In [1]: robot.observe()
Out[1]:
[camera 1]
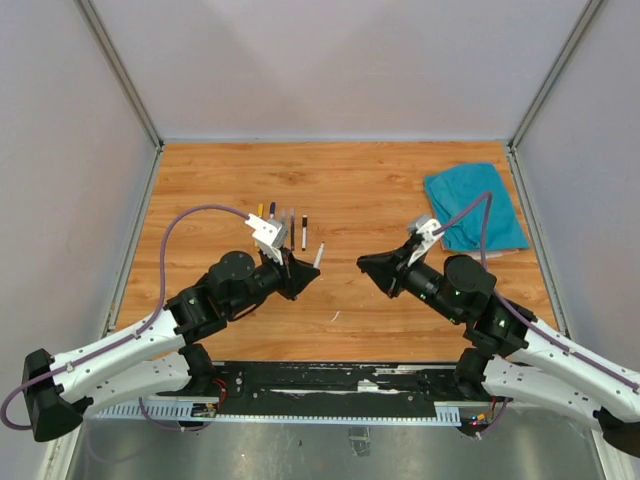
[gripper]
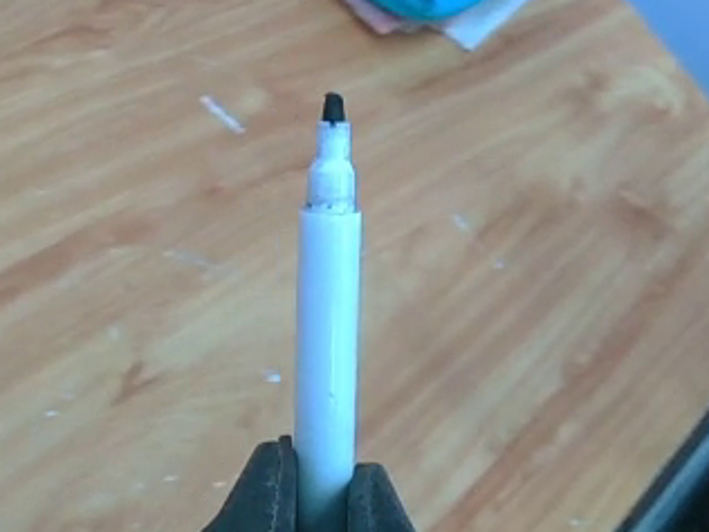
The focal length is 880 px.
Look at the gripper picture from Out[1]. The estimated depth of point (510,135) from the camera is 55.6 centimetres.
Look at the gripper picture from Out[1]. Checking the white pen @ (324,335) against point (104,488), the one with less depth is the white pen @ (324,335).
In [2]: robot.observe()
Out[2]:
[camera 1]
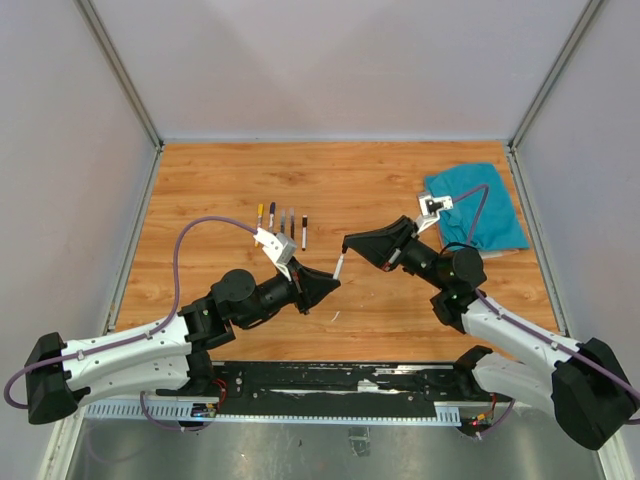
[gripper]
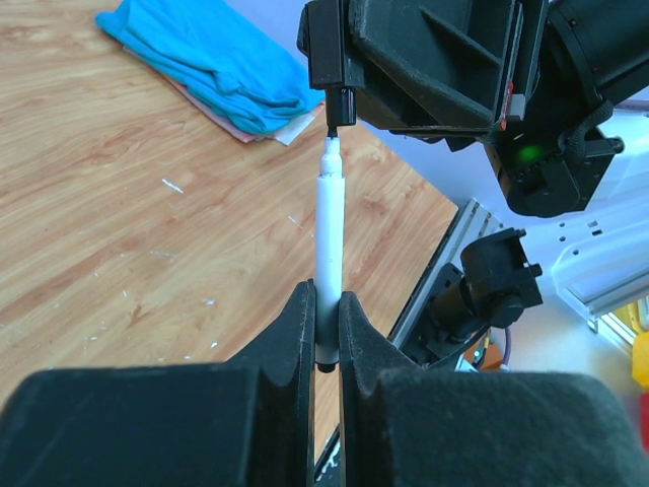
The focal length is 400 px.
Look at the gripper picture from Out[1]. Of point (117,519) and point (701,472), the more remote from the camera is point (701,472).
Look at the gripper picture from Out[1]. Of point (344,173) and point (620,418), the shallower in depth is point (344,173).
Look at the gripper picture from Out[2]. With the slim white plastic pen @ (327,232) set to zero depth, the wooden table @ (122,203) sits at 27.0 centimetres.
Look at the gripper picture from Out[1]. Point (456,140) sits 53.1 centimetres from the camera.
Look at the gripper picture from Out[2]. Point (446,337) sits 48.5 centimetres from the camera.
